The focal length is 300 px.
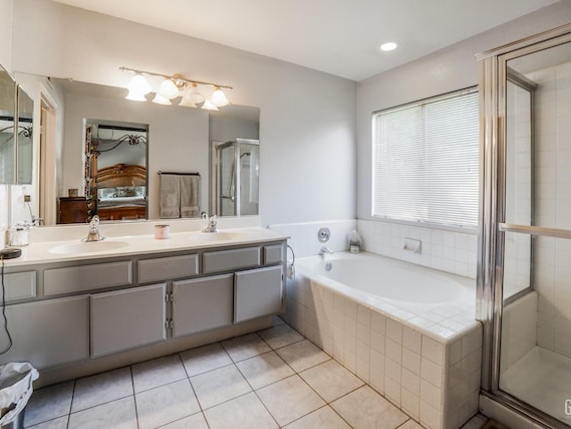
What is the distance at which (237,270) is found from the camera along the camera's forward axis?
2257mm

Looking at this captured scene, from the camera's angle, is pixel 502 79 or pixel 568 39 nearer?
pixel 568 39

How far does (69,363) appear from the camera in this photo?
67.2 inches

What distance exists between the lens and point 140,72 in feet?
7.52

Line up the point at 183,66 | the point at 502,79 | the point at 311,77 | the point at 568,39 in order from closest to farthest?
the point at 568,39, the point at 502,79, the point at 183,66, the point at 311,77

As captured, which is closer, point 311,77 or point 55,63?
point 55,63

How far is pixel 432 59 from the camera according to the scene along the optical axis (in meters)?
2.71

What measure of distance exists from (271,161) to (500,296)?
2.07 meters

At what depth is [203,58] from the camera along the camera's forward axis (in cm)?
255

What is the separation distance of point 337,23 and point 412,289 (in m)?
2.35

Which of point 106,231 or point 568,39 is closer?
point 568,39

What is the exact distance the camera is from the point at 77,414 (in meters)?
1.60

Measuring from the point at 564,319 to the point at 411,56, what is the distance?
240 centimetres

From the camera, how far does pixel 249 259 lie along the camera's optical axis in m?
2.29

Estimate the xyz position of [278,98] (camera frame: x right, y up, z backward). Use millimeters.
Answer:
(-71, 1144, -2929)

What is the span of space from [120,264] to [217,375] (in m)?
0.96

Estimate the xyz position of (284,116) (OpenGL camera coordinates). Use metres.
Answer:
(-0.01, 0.99, -2.97)

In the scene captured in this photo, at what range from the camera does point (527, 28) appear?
6.99 feet

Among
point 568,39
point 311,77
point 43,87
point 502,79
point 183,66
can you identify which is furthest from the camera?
point 311,77

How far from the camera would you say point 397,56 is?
280 centimetres

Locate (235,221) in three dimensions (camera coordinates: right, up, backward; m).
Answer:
(-0.47, -0.07, -2.76)

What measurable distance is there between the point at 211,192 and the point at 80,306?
1279mm

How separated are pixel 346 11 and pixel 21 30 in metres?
2.22
